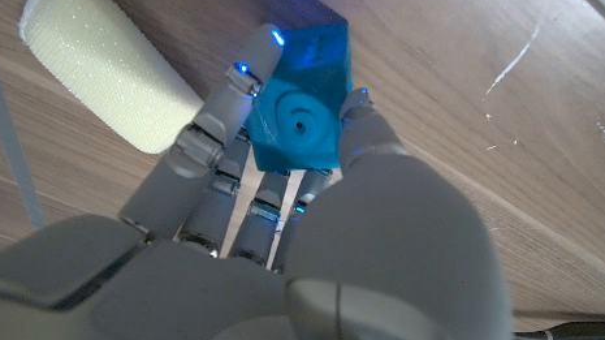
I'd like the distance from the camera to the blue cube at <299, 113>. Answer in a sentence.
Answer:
The blue cube at <299, 113> lies at roughly 139 millimeters from the camera.
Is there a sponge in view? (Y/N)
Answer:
Y
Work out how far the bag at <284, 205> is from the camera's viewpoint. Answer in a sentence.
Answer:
I can't tell, because I don't see any bag.
